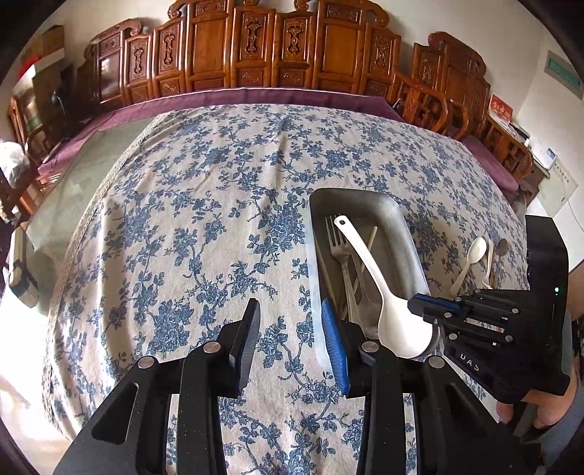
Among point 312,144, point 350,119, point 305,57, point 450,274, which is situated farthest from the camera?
point 305,57

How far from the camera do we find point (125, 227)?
0.280 meters

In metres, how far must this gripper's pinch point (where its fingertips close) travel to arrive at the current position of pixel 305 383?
0.120

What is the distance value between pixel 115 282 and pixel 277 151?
0.353 m

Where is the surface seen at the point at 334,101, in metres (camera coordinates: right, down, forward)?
(0.199, -0.690, 0.879)

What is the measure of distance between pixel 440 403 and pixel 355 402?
0.179 metres

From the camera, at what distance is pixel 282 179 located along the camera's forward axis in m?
0.356

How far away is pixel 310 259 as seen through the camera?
220mm

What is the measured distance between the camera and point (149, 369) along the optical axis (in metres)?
0.062

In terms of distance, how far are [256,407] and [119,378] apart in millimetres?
158

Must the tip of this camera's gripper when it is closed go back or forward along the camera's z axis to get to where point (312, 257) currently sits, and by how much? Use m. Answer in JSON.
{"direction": "forward", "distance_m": 0.088}

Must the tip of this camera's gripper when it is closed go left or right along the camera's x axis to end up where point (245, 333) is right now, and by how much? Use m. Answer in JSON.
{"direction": "left", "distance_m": 0.020}

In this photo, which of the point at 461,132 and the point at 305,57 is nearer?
the point at 461,132

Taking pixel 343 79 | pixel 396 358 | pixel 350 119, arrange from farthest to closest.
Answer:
pixel 343 79, pixel 350 119, pixel 396 358

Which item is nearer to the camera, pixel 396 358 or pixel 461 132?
pixel 396 358

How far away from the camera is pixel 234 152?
0.393m

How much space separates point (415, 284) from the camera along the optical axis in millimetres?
225

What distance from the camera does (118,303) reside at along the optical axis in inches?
8.50

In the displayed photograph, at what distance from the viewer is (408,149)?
475mm

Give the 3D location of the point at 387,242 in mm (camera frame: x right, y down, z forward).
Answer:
(135, -9, 296)

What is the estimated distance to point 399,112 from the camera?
2.993 ft

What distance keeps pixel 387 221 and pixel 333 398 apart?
0.776ft

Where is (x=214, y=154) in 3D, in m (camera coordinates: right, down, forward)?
(-0.147, -0.178, 0.383)

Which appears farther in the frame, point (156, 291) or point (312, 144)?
point (312, 144)

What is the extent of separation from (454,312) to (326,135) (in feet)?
1.433

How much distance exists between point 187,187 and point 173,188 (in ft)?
0.088

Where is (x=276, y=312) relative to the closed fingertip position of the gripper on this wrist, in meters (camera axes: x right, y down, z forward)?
(-0.016, 0.034, 0.106)
